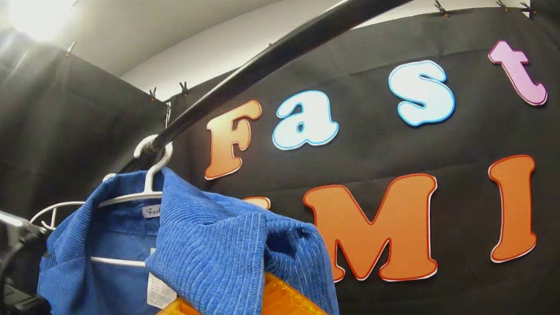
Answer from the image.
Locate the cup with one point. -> Not visible
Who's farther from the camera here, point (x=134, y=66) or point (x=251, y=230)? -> point (x=134, y=66)
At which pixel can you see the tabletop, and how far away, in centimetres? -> Not in frame
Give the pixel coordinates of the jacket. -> (x=209, y=254)
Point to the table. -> Not in frame
